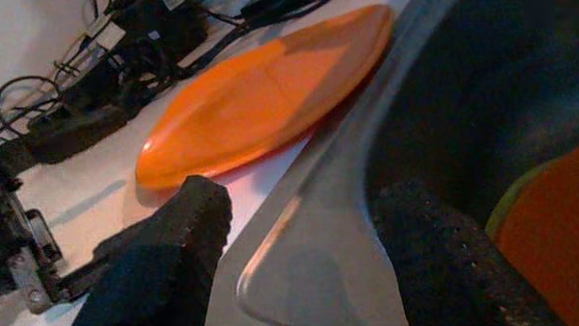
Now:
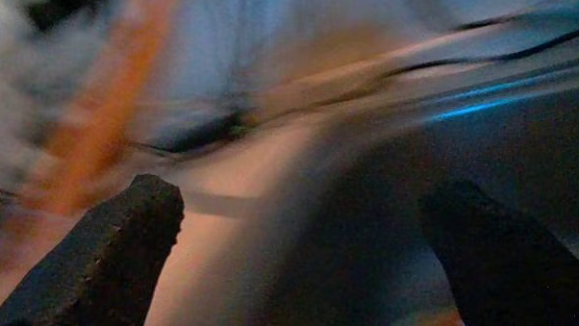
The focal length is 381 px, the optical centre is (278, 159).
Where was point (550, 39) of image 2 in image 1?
out of view
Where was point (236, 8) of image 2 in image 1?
out of view
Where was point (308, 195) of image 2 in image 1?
[443, 20]
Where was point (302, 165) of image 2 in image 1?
out of view
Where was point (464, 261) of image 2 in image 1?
on the gripper
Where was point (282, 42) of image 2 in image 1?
out of view
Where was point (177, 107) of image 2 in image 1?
out of view
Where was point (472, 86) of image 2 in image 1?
out of view
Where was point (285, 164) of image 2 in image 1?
[404, 1]
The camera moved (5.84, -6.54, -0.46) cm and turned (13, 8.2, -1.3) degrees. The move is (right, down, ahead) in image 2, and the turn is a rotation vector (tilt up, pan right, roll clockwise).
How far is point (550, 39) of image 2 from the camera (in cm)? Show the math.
Same point in image 1: out of view, so can't triangulate
Estimated depth ≈ 35.5 cm
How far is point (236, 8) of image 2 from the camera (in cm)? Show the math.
Same point in image 1: out of view, so can't triangulate
Estimated depth ≈ 47.7 cm
